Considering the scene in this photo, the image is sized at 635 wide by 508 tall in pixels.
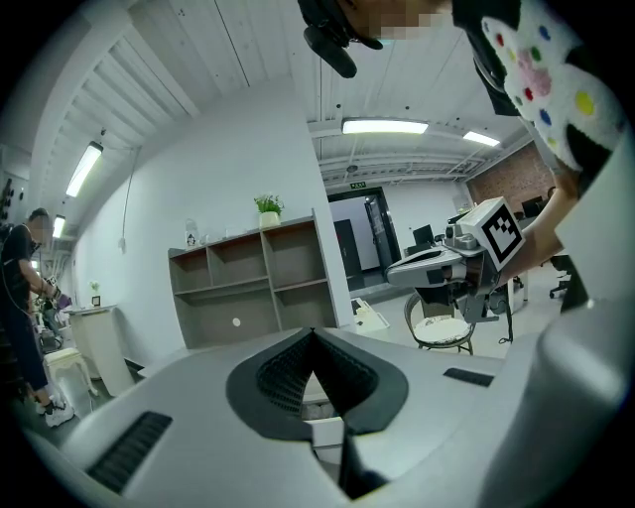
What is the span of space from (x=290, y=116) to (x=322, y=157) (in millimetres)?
1880

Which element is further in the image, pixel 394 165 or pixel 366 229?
pixel 366 229

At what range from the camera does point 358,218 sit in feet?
13.467

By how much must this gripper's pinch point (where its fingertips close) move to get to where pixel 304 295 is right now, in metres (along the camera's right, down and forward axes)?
(-0.071, 0.177, 0.680)

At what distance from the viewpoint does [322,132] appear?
174.1 cm

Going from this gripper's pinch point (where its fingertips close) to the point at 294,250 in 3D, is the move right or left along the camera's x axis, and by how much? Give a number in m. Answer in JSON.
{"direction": "left", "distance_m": 0.126}

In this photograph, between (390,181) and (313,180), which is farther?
(390,181)

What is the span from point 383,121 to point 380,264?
11.068 ft

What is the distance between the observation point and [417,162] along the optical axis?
9.255 feet

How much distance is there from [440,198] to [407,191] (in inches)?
45.57

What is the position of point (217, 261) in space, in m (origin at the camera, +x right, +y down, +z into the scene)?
(-0.554, 0.050, 0.759)

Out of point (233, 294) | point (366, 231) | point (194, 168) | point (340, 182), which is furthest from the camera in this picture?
point (366, 231)

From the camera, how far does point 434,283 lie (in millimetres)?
169

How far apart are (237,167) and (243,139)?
0.266 m

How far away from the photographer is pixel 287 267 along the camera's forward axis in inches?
31.66

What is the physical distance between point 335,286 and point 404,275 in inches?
24.46

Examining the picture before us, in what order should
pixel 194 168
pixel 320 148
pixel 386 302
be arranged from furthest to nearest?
1. pixel 386 302
2. pixel 320 148
3. pixel 194 168

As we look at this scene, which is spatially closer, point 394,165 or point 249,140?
point 249,140

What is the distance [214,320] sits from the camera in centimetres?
78.9

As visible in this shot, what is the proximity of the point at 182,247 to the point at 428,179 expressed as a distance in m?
5.541

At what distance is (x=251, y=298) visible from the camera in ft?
2.620

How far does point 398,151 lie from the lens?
2.547 metres

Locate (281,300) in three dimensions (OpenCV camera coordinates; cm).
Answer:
(-17.9, 24.7, 74.7)

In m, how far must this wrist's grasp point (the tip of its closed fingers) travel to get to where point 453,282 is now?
0.189

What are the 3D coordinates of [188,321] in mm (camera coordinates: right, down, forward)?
(-806, 438, 724)

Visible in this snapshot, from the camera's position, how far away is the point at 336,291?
78.8 cm

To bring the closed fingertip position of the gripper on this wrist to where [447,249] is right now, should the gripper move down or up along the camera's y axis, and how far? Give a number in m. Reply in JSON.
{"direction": "up", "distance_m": 0.058}
